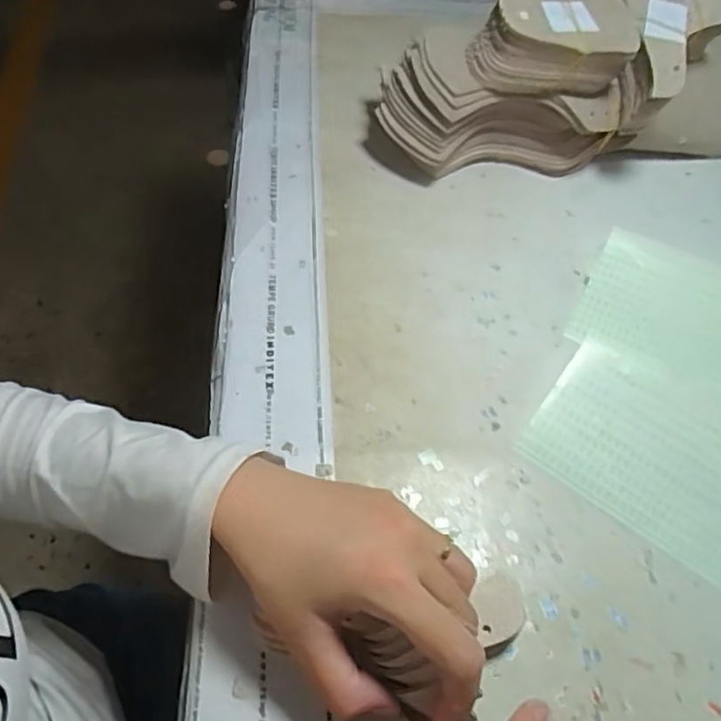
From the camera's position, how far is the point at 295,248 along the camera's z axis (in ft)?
1.424

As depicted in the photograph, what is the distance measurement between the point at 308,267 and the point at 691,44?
33.2 centimetres

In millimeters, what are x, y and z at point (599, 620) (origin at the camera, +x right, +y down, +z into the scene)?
(120, 130, 318)

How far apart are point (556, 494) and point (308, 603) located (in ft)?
0.539

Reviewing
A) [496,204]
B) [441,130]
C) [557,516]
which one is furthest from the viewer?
[496,204]

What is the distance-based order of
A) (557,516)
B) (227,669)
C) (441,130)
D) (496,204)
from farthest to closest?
(496,204)
(441,130)
(557,516)
(227,669)

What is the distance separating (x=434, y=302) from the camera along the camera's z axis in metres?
0.421

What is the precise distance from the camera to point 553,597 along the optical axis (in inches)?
12.67

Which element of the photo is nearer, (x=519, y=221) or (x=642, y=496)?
(x=642, y=496)

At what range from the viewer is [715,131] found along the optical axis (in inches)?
19.77

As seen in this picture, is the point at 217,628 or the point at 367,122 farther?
the point at 367,122

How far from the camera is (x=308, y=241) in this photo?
17.25 inches

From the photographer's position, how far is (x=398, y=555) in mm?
250

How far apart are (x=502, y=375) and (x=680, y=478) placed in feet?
0.369

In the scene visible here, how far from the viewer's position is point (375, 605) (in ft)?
0.794

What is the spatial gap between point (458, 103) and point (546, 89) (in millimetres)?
62

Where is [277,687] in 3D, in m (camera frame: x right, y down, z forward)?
(-0.039, 0.150, 0.285)

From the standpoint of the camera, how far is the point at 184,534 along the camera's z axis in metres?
0.272

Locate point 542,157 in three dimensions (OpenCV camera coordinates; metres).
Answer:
(0.145, -0.163, 0.490)

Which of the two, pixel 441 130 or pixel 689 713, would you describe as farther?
pixel 441 130

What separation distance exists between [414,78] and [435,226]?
0.359ft

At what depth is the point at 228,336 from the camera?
0.391 metres

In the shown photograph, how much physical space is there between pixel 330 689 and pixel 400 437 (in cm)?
14.4
